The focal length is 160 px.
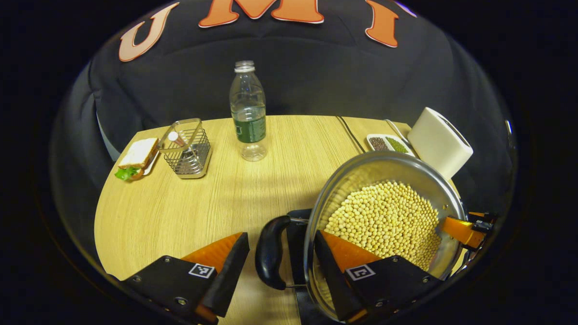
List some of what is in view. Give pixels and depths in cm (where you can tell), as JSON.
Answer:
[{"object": "dark induction cooktop", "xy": [295, 228], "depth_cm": 19.3}, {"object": "clear bottle", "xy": [247, 110]}, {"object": "wooden table", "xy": [189, 214], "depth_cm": 20.6}, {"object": "wire basket", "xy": [187, 149]}, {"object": "steel pot", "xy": [383, 170]}, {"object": "sandwich", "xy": [136, 156]}]

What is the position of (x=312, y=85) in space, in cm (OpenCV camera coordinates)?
(7.1, -25.6, 40.2)

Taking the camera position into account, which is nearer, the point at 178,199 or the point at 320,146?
the point at 178,199

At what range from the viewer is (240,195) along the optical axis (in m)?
0.240

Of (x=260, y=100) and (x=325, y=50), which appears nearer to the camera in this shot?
(x=260, y=100)

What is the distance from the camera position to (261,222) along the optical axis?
0.210 meters

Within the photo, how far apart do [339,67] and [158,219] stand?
597 millimetres

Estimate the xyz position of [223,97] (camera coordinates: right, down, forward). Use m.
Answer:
(-0.197, -0.228, 0.406)

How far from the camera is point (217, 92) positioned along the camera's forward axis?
0.387 metres

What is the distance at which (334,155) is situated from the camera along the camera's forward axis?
0.308 m

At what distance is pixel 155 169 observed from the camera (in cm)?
26.3

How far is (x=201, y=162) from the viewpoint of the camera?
25.8cm

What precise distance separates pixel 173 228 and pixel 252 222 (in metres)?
0.142

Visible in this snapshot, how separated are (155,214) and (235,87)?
0.292m

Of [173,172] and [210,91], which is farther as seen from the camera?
[210,91]

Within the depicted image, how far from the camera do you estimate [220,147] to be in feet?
1.035

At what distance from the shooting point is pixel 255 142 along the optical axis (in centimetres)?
27.0

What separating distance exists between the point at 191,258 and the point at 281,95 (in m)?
0.469
